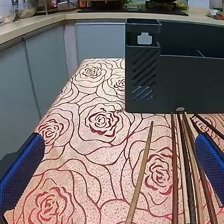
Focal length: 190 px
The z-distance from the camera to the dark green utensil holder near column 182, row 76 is 29 centimeters.
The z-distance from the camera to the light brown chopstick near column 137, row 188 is 21 centimeters.
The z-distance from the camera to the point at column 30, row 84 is 85 centimeters.
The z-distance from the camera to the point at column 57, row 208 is 19 centimeters.
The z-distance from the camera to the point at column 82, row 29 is 109 centimeters.
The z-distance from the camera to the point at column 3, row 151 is 68 centimeters.
